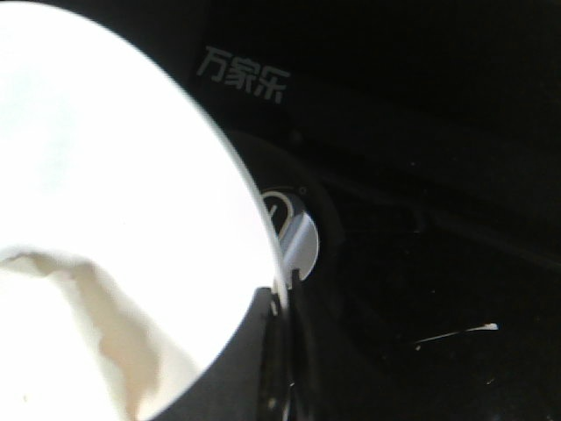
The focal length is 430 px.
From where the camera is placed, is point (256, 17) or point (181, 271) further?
point (256, 17)

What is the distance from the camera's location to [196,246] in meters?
0.134

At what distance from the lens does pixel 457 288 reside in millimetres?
178

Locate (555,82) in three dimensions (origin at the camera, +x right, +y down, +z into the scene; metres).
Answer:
(0.110, -0.047, 0.173)

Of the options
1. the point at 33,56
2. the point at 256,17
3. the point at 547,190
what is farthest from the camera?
the point at 256,17

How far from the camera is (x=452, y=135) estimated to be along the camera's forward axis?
0.181m

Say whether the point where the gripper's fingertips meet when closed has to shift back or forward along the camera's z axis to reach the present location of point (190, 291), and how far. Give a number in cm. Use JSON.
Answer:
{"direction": "forward", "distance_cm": 2.0}

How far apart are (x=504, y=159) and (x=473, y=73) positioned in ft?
0.123

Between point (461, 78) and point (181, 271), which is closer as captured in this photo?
point (181, 271)

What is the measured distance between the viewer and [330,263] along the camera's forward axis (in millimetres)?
190

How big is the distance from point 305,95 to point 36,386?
0.503 feet

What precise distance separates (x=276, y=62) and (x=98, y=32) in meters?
0.094

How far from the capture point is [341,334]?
87 millimetres

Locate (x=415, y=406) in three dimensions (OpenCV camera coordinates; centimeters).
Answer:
(2.0, 3.0, 6.4)

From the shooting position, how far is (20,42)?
0.432ft

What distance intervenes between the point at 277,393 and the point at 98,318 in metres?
0.095

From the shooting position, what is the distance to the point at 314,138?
7.60 inches

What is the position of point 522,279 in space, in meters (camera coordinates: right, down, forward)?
(0.097, 0.031, 0.172)

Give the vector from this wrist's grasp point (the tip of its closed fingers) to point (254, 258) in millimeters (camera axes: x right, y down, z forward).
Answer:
(-9, -16, 2)

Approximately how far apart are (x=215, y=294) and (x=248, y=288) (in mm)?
14

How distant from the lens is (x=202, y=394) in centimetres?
6.8

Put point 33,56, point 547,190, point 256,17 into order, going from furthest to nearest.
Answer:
point 256,17, point 547,190, point 33,56

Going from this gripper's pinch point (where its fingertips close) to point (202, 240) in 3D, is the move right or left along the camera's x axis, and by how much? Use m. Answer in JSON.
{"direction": "left", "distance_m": 0.026}

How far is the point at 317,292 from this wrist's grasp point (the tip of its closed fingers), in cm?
7.7

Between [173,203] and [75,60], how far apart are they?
0.052 meters

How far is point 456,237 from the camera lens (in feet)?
0.586

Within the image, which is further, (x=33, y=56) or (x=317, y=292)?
(x=317, y=292)
